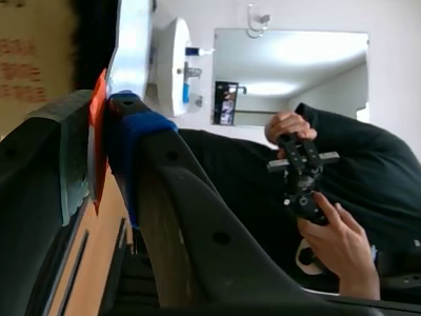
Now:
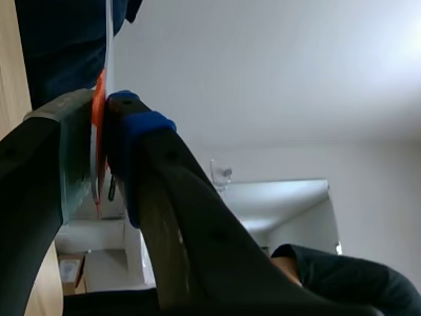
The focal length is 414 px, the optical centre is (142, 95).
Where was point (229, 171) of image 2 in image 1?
[267, 17]
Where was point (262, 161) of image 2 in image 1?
[304, 12]
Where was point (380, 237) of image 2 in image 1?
[410, 96]
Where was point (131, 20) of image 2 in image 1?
out of view
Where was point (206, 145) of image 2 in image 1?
out of view
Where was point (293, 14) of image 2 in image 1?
out of view
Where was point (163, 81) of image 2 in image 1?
out of view
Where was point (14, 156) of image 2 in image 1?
on the gripper
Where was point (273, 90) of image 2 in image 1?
out of view
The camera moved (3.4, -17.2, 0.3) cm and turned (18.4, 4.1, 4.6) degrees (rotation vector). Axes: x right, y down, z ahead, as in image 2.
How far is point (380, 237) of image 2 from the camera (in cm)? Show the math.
Same point in image 1: (410, 96)
Lens distortion: too large to triangulate
Depth ≈ 240.5 cm
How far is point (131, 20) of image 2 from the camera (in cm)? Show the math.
Same point in image 1: out of view, so can't triangulate
Depth ≈ 71.0 cm
